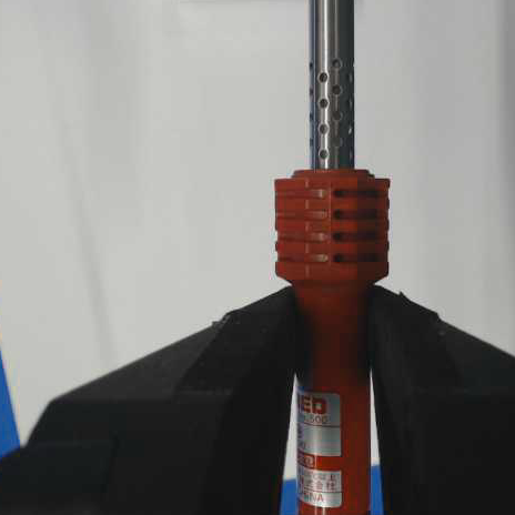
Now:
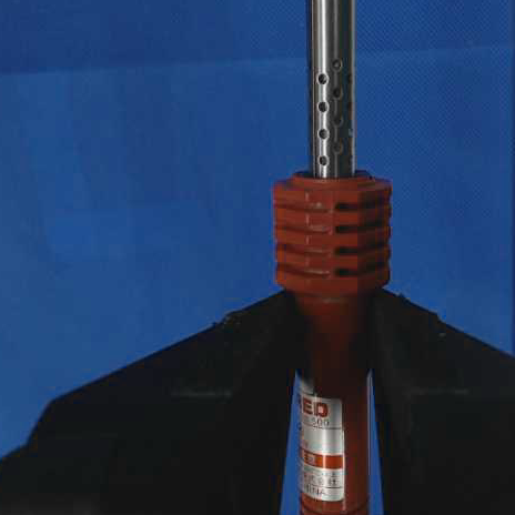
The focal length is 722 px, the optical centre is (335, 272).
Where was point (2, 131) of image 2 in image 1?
out of view
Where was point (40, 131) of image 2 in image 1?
out of view
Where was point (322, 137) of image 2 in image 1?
moved
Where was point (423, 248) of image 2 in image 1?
out of view
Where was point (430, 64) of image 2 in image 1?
out of view
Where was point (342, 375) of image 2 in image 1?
moved
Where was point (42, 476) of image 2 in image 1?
on the gripper
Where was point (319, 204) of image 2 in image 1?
moved
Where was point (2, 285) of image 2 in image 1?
out of view
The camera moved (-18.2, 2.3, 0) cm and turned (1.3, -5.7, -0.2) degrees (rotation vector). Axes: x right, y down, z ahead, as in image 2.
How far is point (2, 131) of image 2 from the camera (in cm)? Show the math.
Match in image 1: out of view, so can't triangulate
Depth: about 25.5 cm
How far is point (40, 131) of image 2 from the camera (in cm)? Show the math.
Match in image 1: out of view, so can't triangulate
Depth: about 25.6 cm
